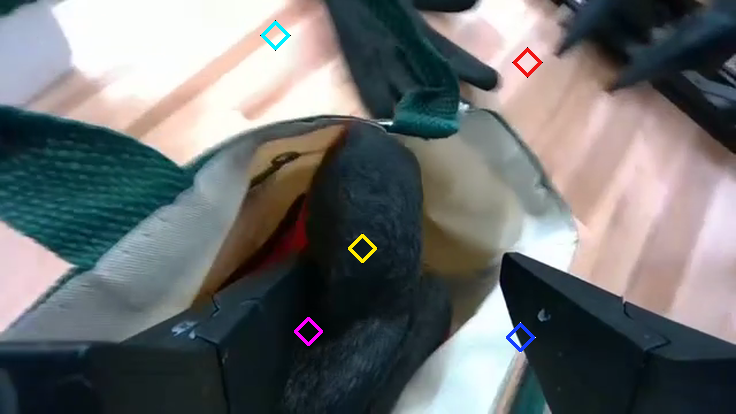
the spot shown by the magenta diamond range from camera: 10.2 cm
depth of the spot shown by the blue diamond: 9.5 cm
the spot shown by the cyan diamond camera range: 30.7 cm
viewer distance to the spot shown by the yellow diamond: 10.2 cm
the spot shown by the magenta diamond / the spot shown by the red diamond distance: 36.4 cm
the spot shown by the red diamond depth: 36.7 cm
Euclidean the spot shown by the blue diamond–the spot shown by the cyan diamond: 30.1 cm
